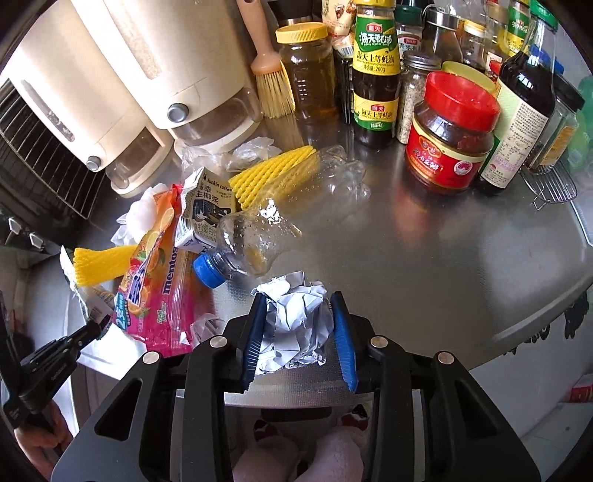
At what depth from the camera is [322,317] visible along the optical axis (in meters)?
0.110

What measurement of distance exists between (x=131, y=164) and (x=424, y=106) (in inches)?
15.63

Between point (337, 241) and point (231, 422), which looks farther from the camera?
point (231, 422)

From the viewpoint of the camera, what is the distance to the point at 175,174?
0.968 feet

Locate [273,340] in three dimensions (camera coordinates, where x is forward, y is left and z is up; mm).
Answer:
(104, 11, -47)

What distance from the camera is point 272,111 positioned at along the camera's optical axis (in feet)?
0.953

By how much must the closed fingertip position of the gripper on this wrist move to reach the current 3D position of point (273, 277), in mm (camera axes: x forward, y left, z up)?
(72, 21, 7)

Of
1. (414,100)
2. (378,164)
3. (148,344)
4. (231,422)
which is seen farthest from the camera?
(231,422)

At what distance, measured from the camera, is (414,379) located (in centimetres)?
6.0

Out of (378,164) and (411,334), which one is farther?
(378,164)

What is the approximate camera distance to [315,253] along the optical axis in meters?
0.203

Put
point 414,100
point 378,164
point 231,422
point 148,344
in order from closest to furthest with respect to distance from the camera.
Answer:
1. point 148,344
2. point 414,100
3. point 378,164
4. point 231,422

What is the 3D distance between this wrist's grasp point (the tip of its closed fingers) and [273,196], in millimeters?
84

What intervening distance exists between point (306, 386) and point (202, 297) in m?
0.122

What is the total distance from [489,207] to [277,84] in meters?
0.307

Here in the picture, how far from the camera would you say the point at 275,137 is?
28.3 cm

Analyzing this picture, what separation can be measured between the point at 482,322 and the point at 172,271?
29.1 centimetres

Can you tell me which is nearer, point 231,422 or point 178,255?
point 178,255

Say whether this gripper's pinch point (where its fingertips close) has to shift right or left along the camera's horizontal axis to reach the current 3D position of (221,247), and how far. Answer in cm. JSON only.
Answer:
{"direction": "left", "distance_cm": 5.8}

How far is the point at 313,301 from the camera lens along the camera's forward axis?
10.4 cm

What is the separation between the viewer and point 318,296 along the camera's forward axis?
0.107 m

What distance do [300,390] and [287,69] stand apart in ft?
1.062

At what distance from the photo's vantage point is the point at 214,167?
23.4 cm

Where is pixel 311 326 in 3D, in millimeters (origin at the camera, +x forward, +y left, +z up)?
(107, -8, -41)

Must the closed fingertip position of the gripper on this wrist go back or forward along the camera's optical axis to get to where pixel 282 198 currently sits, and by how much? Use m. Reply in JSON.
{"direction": "forward", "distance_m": 0.039}

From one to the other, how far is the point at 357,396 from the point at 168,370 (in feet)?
0.483

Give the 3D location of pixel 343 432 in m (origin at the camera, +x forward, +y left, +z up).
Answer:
(0.597, -0.174, -0.678)
